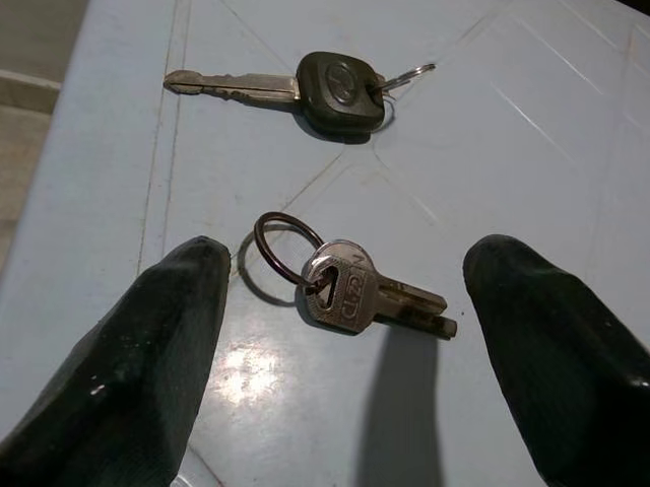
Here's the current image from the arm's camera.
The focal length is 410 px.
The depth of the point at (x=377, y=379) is 0.11 m.
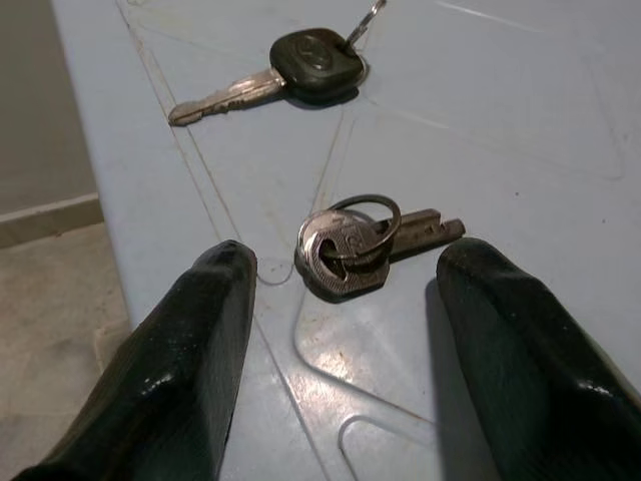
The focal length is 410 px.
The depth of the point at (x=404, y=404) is 0.09 m.
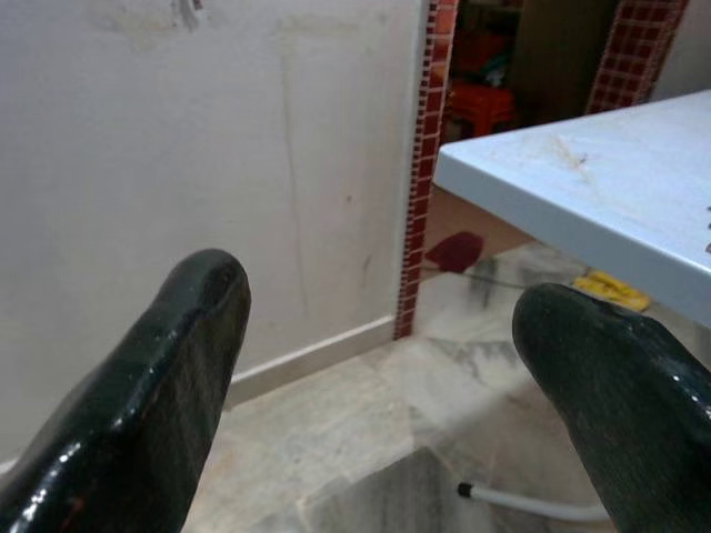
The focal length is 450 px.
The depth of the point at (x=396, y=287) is 1.18 m.
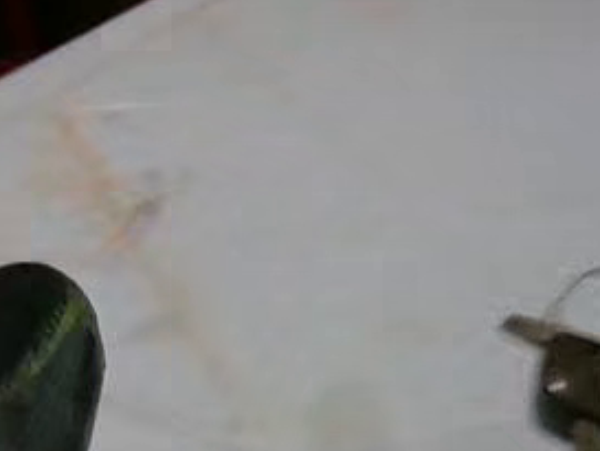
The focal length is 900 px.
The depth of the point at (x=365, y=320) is 0.28 m.
